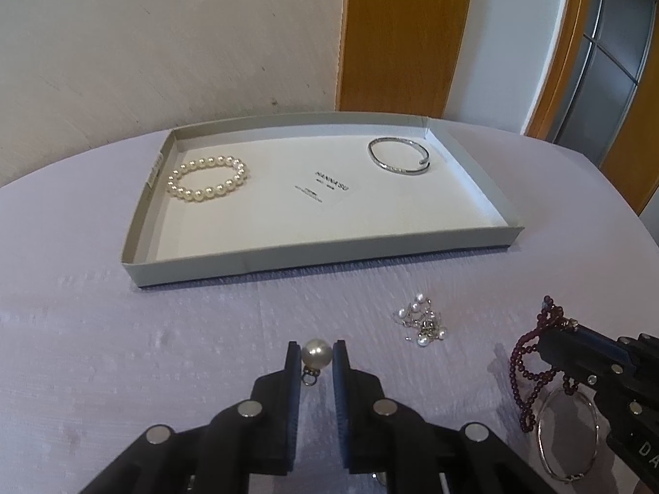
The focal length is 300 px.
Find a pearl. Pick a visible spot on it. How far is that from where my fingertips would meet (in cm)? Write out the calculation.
Where the fingertips would meet: at (315, 356), depth ≈ 13.1 cm
Pearl: at (316, 352), depth ≈ 12.6 cm
Forward = object depth − fingertip depth = 12.6 − 13.1 = -0.5 cm
Right of the fingertips ≈ 0.0 cm
Down from the fingertips ≈ -0.3 cm
Total distance = √(forward² + right² + down²) = √((-0.5)² + 0.0² + (-0.3)²) = 0.6 cm
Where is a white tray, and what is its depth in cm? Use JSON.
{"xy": [270, 224], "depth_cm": 22.0}
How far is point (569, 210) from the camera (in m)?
0.27
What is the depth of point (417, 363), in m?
0.16
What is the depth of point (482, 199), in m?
0.25
